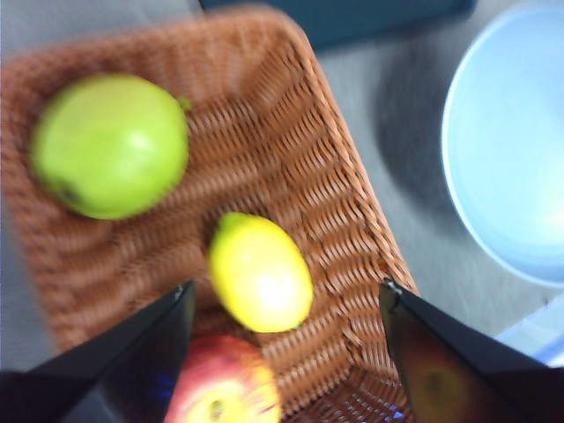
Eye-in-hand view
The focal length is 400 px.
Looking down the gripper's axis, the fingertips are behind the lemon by 9.1 cm.
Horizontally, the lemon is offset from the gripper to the left.
